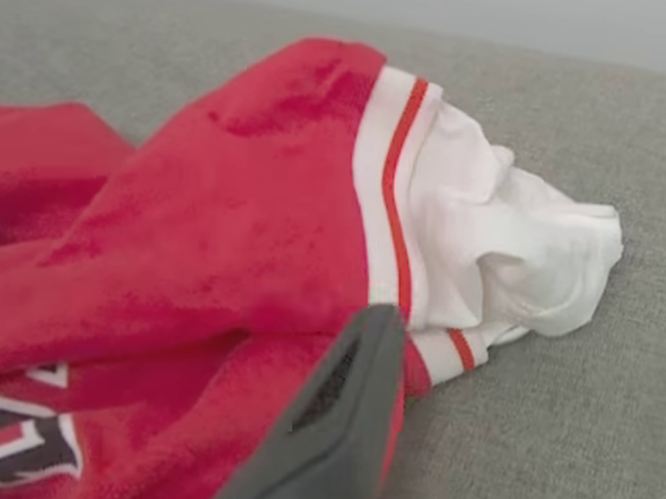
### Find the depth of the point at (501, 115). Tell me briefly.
Around 12.6 inches.

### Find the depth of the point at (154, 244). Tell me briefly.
Around 7.9 inches.

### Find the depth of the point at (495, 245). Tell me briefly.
Around 7.8 inches.

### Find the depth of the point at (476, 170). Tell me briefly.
Around 8.4 inches.

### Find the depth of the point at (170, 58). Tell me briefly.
Around 15.2 inches.

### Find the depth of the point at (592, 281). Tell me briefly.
Around 8.6 inches.

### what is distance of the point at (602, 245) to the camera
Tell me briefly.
The camera is 8.6 inches from the point at (602, 245).

